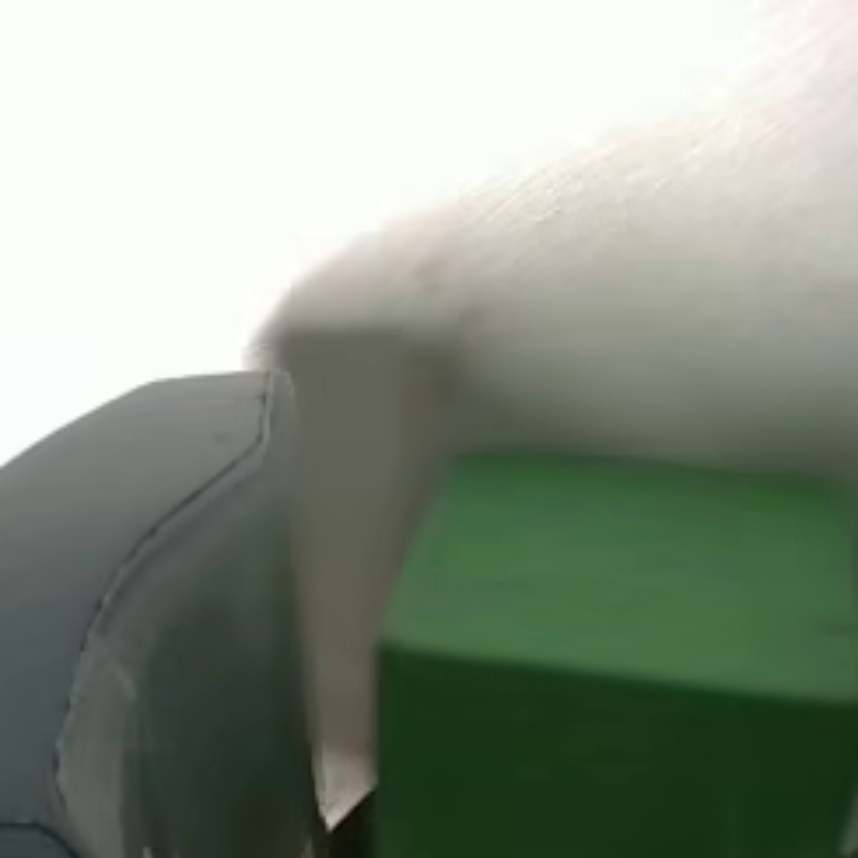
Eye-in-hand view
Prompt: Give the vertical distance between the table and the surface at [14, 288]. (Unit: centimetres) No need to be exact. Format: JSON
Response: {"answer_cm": 0}

